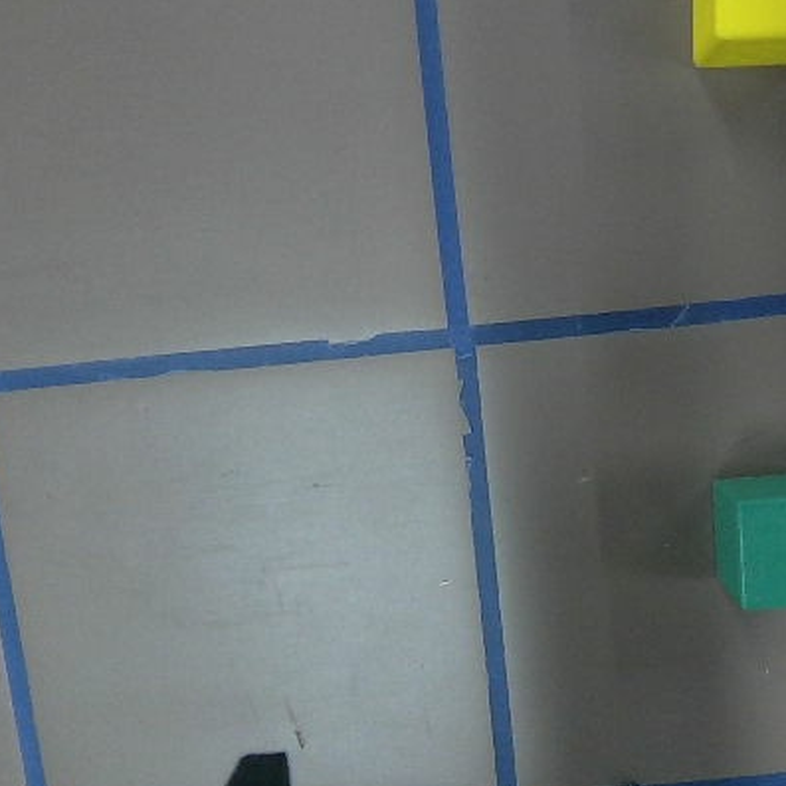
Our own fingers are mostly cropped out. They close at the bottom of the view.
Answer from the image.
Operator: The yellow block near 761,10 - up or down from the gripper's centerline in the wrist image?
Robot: I'd say up.
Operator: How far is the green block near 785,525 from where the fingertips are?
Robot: It's 26.1 centimeters.
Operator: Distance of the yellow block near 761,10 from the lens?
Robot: Close to 36.3 centimeters.
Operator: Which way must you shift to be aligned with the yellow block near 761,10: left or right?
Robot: My answer: right.
